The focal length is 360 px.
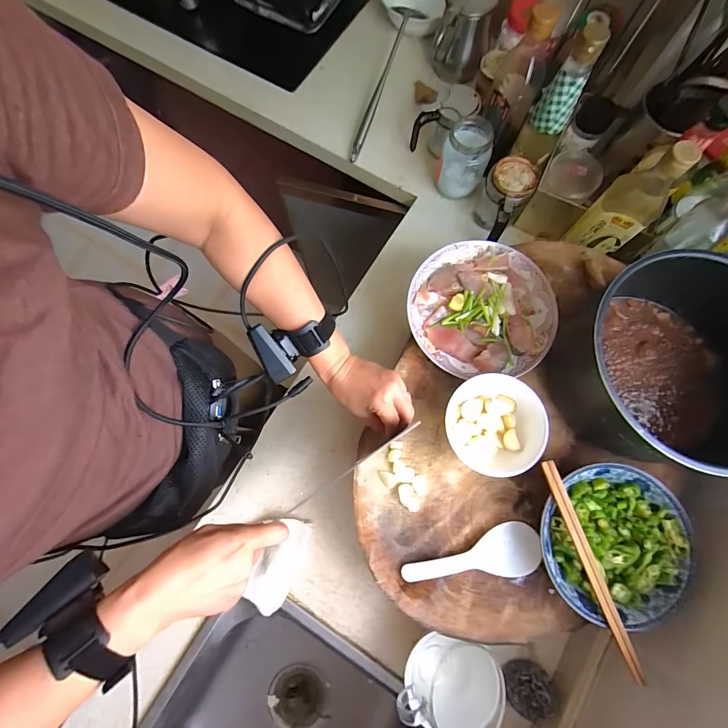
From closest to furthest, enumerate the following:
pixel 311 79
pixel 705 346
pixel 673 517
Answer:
pixel 673 517
pixel 705 346
pixel 311 79

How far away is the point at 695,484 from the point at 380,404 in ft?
1.423

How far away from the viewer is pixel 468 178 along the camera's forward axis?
23.84 inches

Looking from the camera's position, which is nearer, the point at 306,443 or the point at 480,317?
the point at 480,317

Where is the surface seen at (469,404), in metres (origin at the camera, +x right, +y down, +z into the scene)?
(0.136, 0.052, 0.459)

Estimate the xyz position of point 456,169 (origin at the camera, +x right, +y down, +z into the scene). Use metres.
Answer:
(0.158, -0.332, 0.607)

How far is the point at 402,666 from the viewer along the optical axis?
0.498m

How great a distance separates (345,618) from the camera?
516 mm

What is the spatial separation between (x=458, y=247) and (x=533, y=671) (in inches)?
23.19

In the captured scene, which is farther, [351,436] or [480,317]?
[351,436]

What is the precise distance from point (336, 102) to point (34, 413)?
0.802m

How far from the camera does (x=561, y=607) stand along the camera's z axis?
0.435 metres

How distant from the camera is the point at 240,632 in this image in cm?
67.8

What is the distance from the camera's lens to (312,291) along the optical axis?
401 millimetres

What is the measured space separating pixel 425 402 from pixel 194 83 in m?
0.844

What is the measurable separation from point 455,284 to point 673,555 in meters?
0.409

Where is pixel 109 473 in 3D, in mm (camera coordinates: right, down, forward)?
(-243, 104, 339)

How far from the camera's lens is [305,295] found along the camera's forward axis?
1.286 feet

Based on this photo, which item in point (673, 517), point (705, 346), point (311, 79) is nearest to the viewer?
point (673, 517)

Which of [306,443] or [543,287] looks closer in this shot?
[543,287]

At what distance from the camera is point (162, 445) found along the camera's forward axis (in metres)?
0.389

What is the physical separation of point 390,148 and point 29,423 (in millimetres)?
707

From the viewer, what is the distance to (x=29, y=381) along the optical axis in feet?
0.657
